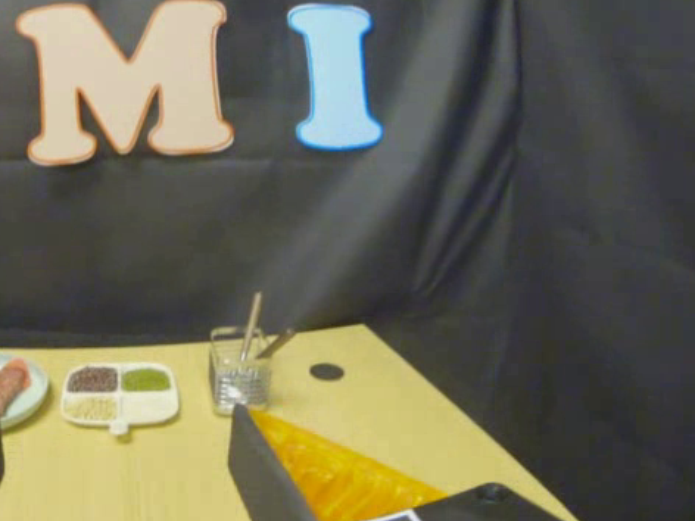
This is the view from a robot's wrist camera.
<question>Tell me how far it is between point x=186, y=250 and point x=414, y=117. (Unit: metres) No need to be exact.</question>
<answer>around 0.52 m</answer>
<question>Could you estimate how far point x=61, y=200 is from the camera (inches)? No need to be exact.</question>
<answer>around 28 in</answer>
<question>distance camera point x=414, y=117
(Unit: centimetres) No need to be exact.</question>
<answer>around 89 cm</answer>
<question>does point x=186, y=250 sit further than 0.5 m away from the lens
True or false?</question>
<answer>true</answer>
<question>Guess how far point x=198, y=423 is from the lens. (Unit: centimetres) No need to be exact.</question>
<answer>around 59 cm</answer>
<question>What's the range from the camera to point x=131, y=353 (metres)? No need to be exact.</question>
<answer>around 0.76 m</answer>
